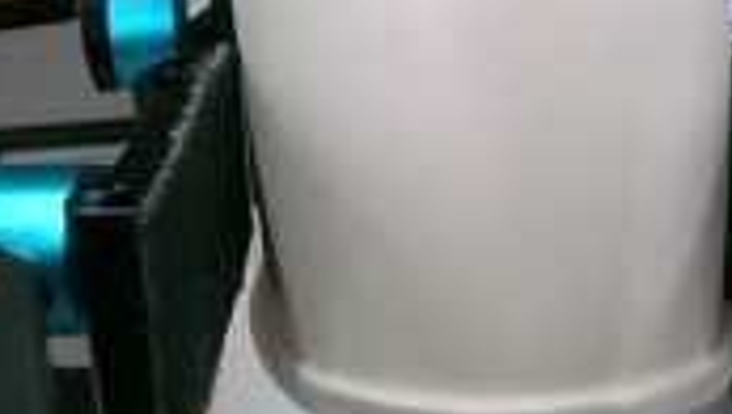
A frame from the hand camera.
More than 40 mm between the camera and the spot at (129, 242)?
Yep
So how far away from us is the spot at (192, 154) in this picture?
89 mm
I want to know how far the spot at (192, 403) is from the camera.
90 mm
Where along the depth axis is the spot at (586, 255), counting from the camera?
93 mm
